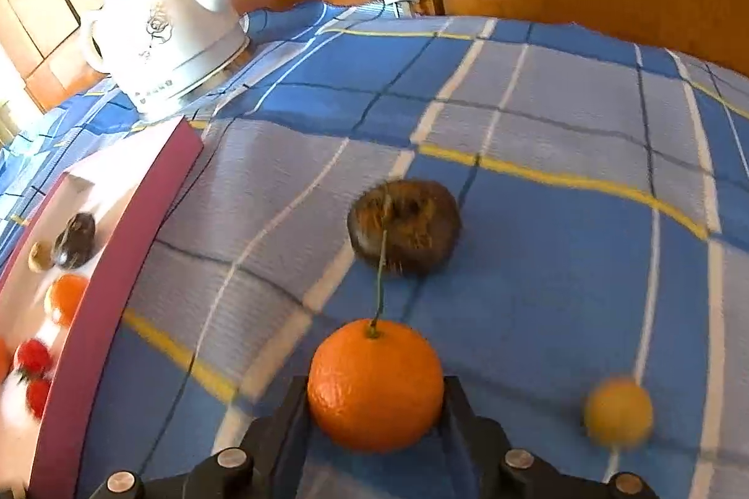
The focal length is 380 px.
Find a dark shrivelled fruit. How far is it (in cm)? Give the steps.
Pixel: (404, 227)
Endpoints: (346, 222), (460, 230)
Apparent size = sqrt((460 - 346)**2 + (230 - 222)**2) = 114 px
Real size ~ 4.7 cm
Distance from the camera = focal length * real size / apparent size = 380 * 4.7 / 114 = 15.7 cm
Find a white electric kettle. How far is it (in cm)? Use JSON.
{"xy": [165, 33], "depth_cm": 25.4}
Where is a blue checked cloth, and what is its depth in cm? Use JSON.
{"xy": [568, 255], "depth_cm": 14.6}
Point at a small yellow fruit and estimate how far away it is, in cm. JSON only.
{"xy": [618, 413], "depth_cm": 9.7}
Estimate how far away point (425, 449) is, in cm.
12.1
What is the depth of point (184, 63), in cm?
28.7
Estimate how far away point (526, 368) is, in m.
0.128
